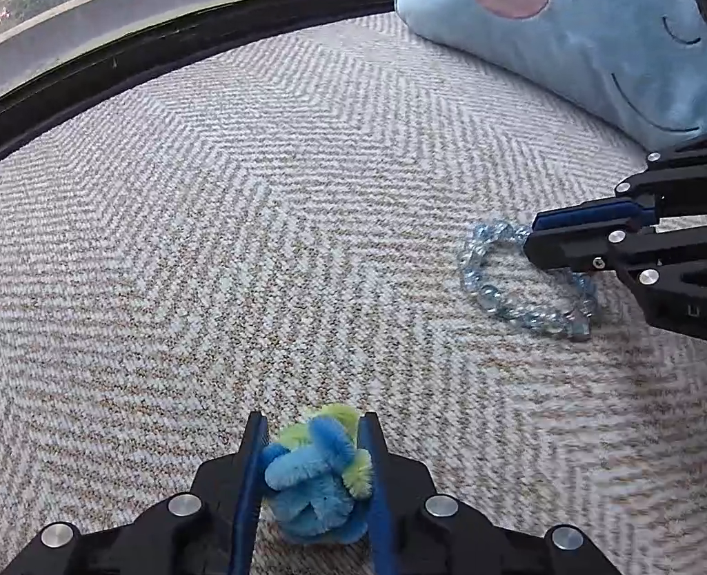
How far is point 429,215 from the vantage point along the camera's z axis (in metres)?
0.199

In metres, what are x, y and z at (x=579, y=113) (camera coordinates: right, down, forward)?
(0.186, -0.143, 0.291)

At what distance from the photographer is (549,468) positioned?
12.7 centimetres

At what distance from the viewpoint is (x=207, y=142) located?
0.232 meters

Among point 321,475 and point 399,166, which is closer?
point 321,475

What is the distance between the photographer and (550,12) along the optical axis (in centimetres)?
23.8

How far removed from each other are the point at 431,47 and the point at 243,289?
0.311 m

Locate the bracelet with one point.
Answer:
(510, 291)

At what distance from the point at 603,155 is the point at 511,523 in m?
0.253

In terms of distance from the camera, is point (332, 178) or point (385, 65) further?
point (385, 65)

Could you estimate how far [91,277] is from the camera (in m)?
0.166

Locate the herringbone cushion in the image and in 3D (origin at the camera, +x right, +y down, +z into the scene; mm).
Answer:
(187, 230), at (-76, -28, 186)

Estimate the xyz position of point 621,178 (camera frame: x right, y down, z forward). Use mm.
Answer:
(181, -76, 239)

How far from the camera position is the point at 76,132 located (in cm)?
24.8

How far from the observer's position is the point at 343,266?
0.578 ft

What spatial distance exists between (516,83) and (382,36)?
5.27 inches

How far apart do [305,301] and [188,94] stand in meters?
0.211

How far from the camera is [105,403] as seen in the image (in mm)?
132

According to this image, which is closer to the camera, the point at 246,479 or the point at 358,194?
the point at 246,479
